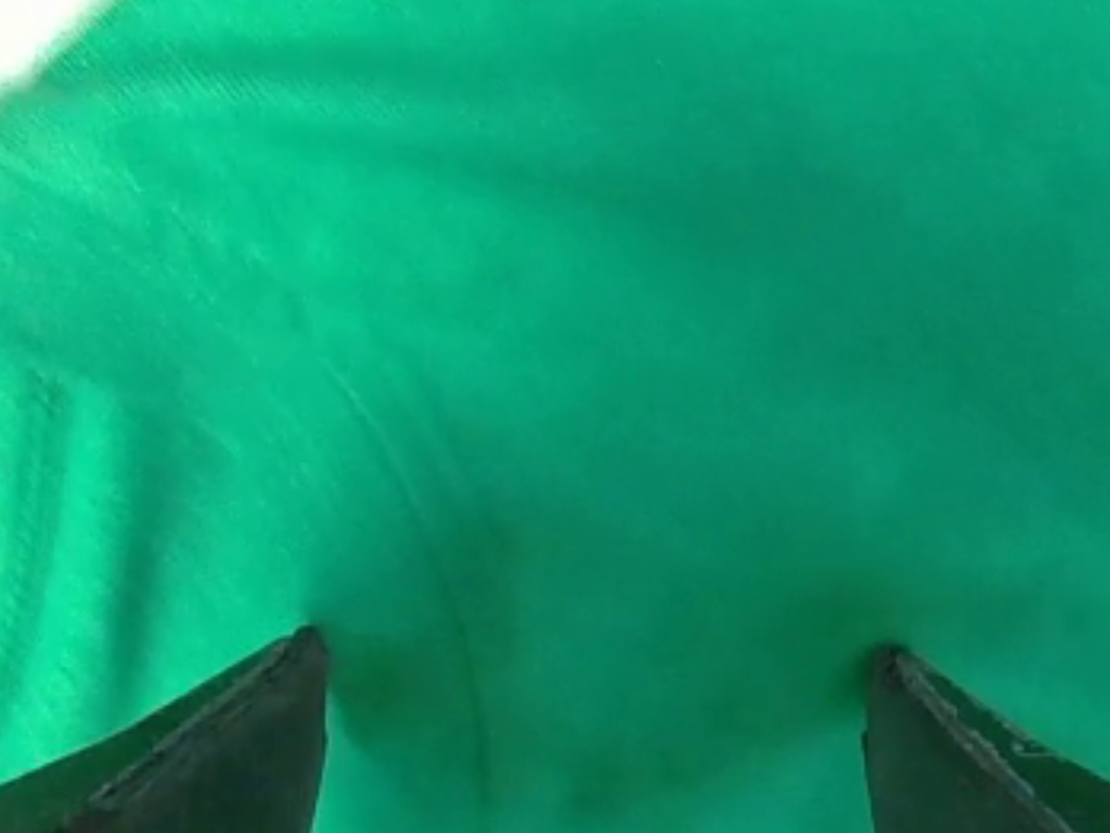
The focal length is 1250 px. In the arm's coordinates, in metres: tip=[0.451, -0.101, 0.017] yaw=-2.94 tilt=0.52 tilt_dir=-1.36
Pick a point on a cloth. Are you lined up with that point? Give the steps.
Cloth: pixel (588, 710)
Going straight down, the gripper lands at: (594, 659)
Offset right in the image ≈ -0.001 m
Offset up in the image ≈ -0.008 m
Image right, in the arm's axes = (cos(yaw), sin(yaw)) = (cos(-2.94), sin(-2.94)) = (-0.980, -0.200)
Image up, in the arm's axes = (-sin(yaw), cos(yaw)) = (0.200, -0.980)
Move = offset right · image right + offset up · image up = -0.001 · (-0.980, -0.200) + (-0.008) · (0.200, -0.980) = (-0.001, 0.008) m
New position = tip + move = (0.451, -0.101) + (-0.001, 0.008) = (0.450, -0.093) m
Distance to move = √((-0.001)² + 0.008²) = 0.008 m
Lined up (within 0.02 m)? 0.008 < 0.02, so yes
